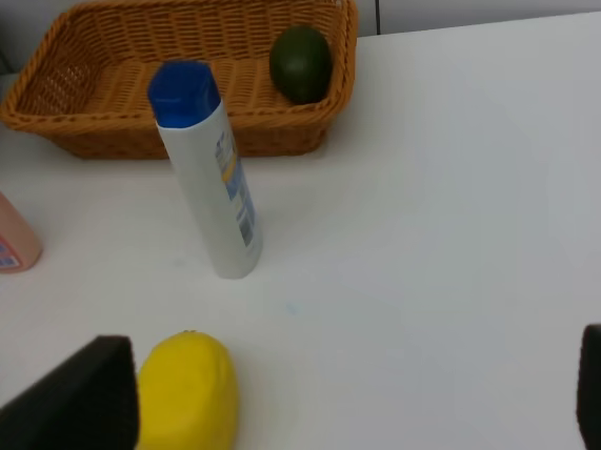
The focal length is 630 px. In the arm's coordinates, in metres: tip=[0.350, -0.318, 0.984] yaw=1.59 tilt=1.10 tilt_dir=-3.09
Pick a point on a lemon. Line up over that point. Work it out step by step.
Lemon: at (186, 400)
Going straight down, the gripper lands: below the picture
Offset right in the picture: about -0.104 m
Offset up in the picture: about 0.092 m
Picture right, in the arm's axes = (cos(yaw), sin(yaw)) = (cos(1.59), sin(1.59)) = (-0.019, 1.000)
Picture up, in the arm's axes = (-sin(yaw), cos(yaw)) = (-1.000, -0.019)
Move = offset right * picture right + offset up * picture up = -0.104 * (-0.019, 1.000) + 0.092 * (-1.000, -0.019) = (-0.090, -0.106) m
New position = tip + move = (0.350, -0.318) + (-0.090, -0.106) = (0.260, -0.424) m
Distance to move = sqrt((-0.090)^2 + (-0.106)^2) = 0.139 m
Lined up already (within 0.02 m)? 0.139 >= 0.02, so no
